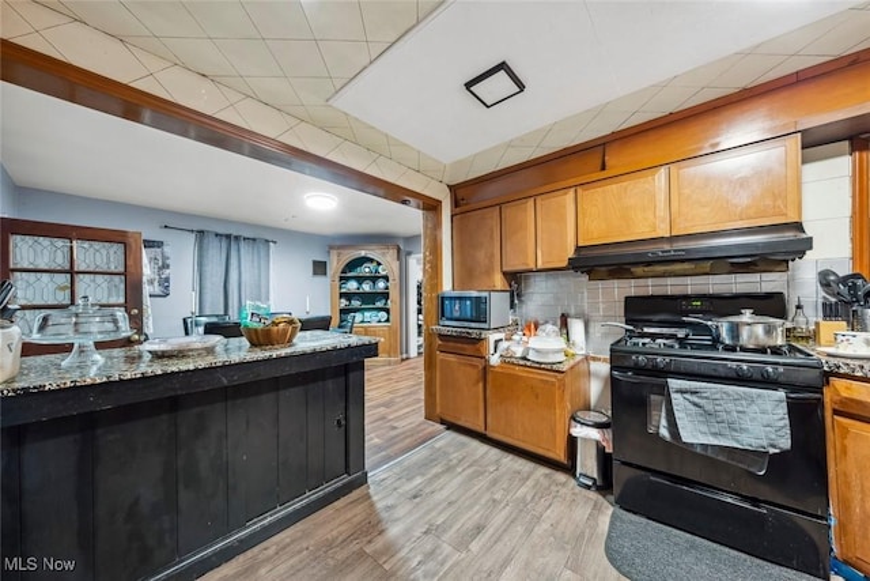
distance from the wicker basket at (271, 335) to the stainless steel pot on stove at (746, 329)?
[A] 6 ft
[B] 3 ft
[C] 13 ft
A
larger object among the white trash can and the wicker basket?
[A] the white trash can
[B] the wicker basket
A
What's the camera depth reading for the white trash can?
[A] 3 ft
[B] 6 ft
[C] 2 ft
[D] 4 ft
B
